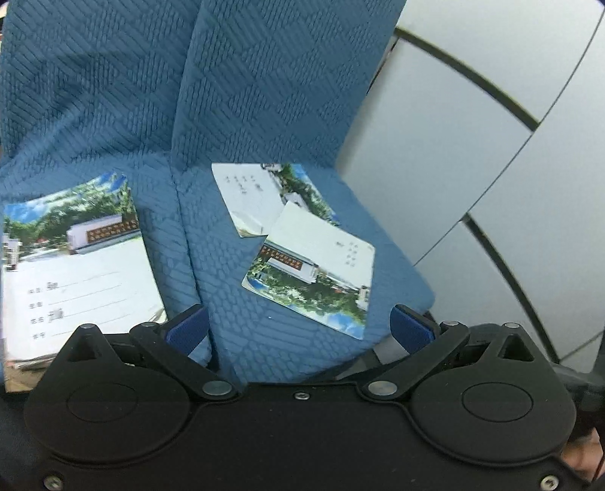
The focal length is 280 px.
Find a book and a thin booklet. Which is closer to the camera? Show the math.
Book: pixel (314, 268), depth ~ 42.3 cm
Thin booklet: pixel (74, 254), depth ~ 23.3 cm
Depths: 23.3 < 42.3
Answer: thin booklet
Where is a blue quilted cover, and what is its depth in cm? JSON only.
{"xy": [150, 91], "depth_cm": 37.4}
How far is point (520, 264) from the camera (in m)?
0.42
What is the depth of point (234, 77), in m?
0.40
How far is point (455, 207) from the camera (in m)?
0.52
